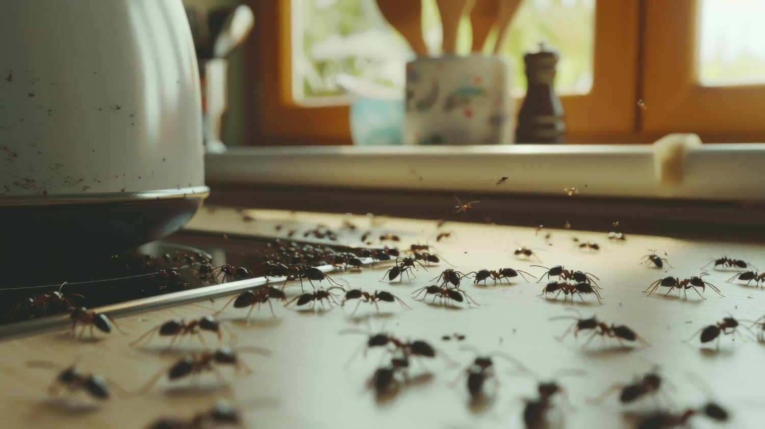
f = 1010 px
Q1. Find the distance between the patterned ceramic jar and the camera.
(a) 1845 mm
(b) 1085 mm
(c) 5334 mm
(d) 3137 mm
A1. (b)

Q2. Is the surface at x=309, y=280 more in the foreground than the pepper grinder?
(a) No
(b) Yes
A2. (b)

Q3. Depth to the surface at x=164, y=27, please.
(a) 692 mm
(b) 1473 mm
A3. (a)

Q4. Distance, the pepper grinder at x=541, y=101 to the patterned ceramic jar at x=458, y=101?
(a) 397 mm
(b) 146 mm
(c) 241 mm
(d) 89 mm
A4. (d)

